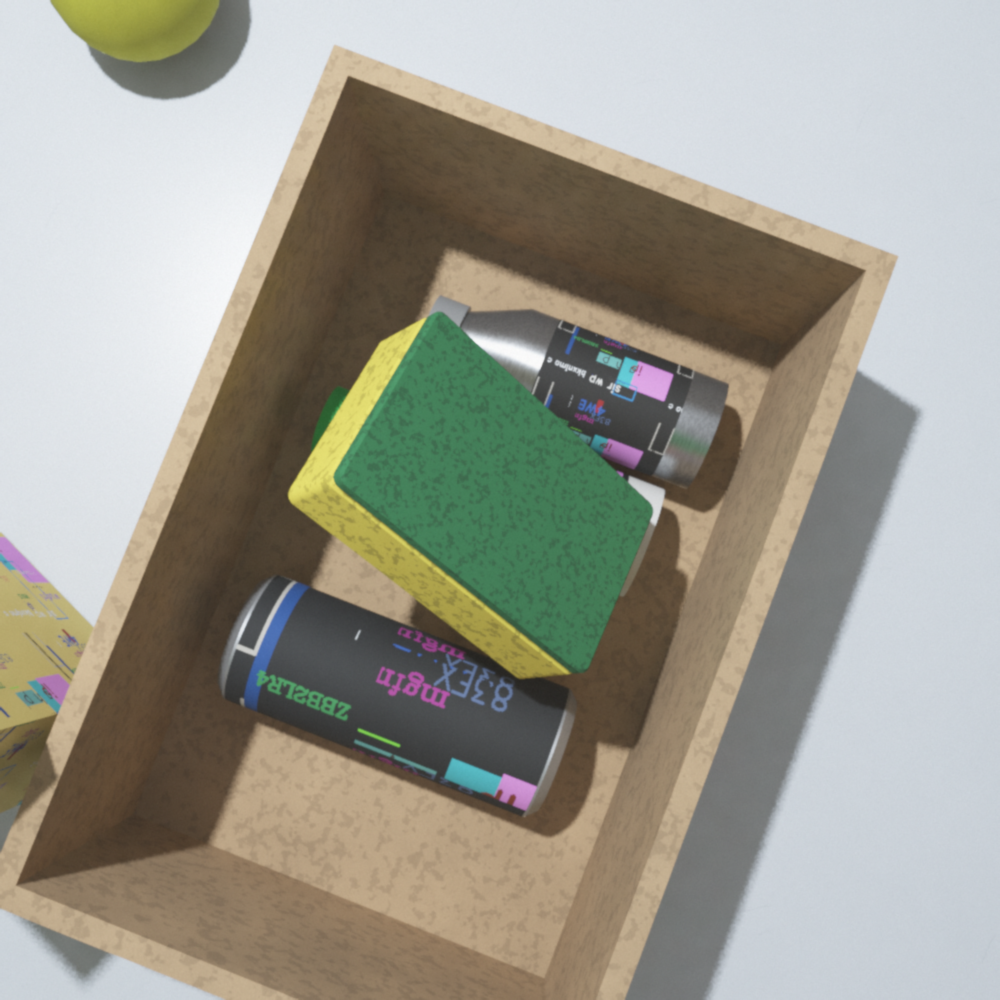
the bottle at <604, 388> further than 0.25 metres from cam
Answer yes or no. Answer: yes
I need to know: is the can at <396, 694> over 1.1 metres from the camera? Answer yes or no. Answer: no
Estimate the distance from the camera to the sponge at <476, 500>. Answer: 0.371 metres
If I'm looking through this camera, how far away is point <671, 899>? Answer: 0.483 metres
Estimate how far from the lens point <387, 743> is. Answer: 0.439 metres
Does point <72, 369> appear closer to the camera than point <675, 731> in this picture? Answer yes or no. Answer: no
Let me check the distance from the sponge at <476, 500> to the can at <396, 694>. Answer: 0.102 metres
Length of the straight line joining point <72, 369> and the bottle at <604, 388>? Answer: 0.231 metres
